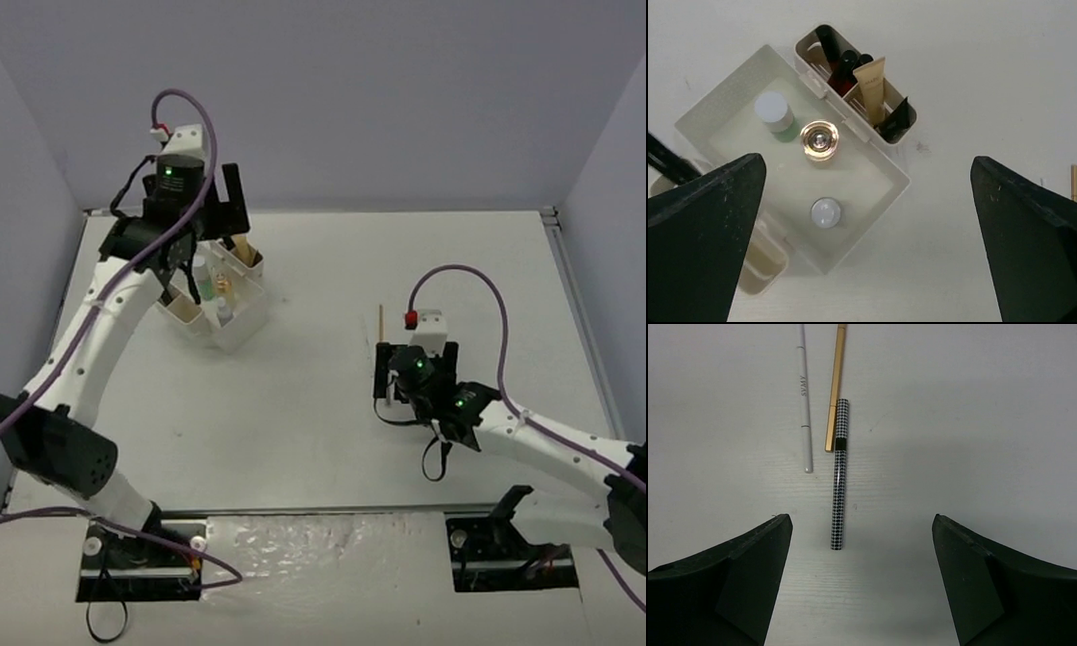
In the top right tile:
- left or right for the red stick seen at column 842, row 75
Answer in a sentence.
- From the hand's current position, the red stick seen at column 842, row 75 is to the left.
- Does the end effector need a leftward or rightward shift to align with the white box seen at column 737, row 128? Answer in a sentence.
- To line up with the white box seen at column 737, row 128, the gripper must shift left.
- Advance the TCP 11 centimeters along its approach direction: would it remain short of the white box seen at column 737, row 128?
- Yes.
